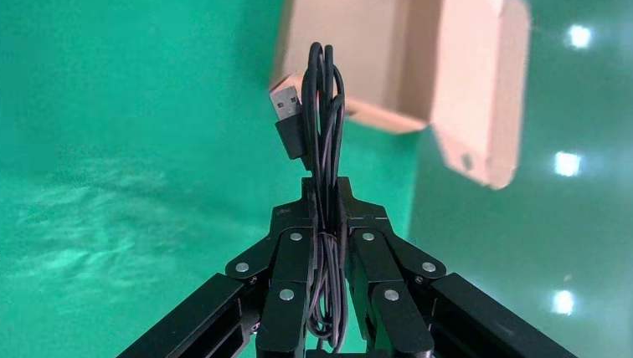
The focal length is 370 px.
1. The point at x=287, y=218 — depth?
about 12.7 cm
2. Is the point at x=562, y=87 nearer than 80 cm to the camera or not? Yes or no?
yes
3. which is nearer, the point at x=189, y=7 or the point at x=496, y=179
the point at x=189, y=7
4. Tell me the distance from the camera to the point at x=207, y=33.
about 36.3 cm
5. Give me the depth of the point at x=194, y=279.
about 34.8 cm
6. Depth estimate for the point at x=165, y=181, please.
about 34.1 cm
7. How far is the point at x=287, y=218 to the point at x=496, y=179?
about 49.4 cm
